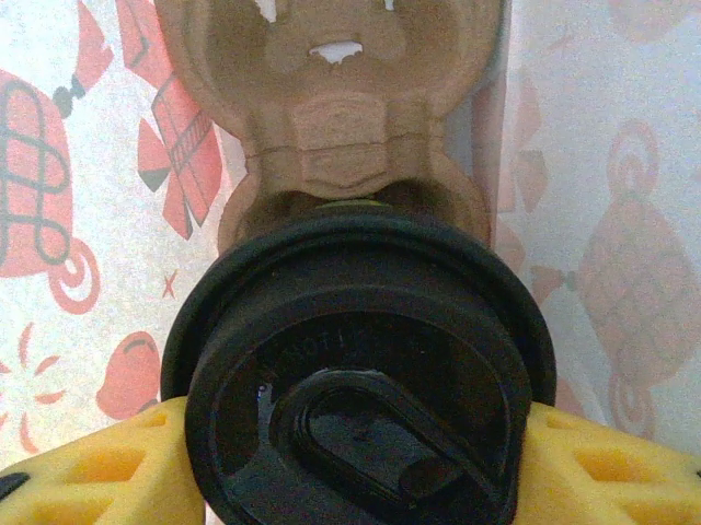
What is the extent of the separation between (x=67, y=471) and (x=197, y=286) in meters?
0.04

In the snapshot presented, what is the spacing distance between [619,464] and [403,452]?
0.04 metres

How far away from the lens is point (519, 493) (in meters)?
0.09

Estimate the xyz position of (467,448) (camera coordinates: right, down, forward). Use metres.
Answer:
(0.022, 0.035, 0.082)

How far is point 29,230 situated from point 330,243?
57mm

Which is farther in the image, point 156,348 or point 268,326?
point 156,348

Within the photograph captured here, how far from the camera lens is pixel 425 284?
75 mm

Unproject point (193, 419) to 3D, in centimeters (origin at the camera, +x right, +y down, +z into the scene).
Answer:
(-2.9, 2.8, 7.8)

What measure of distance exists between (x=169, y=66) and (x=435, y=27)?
0.09 metres

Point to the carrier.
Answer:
[334,109]

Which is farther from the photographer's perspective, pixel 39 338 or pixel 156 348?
pixel 156 348

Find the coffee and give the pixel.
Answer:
[356,362]

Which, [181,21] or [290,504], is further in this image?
[181,21]

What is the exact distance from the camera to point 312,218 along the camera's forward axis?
0.271 ft

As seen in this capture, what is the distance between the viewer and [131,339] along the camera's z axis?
0.376ft

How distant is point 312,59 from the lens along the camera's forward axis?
0.533ft

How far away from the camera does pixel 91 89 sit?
3.87 inches

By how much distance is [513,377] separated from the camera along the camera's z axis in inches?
3.03

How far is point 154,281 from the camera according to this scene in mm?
128
